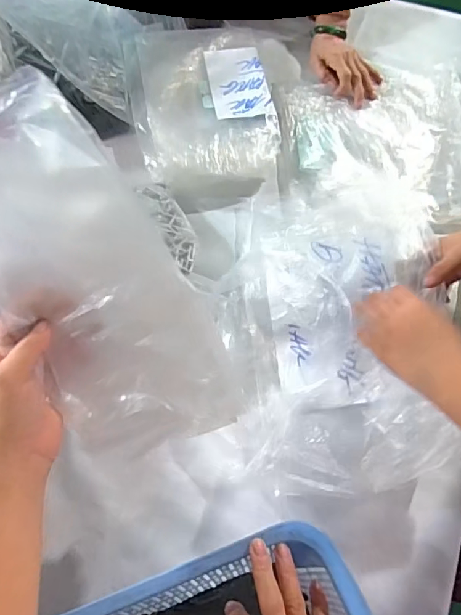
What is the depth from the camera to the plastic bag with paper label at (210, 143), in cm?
71.2
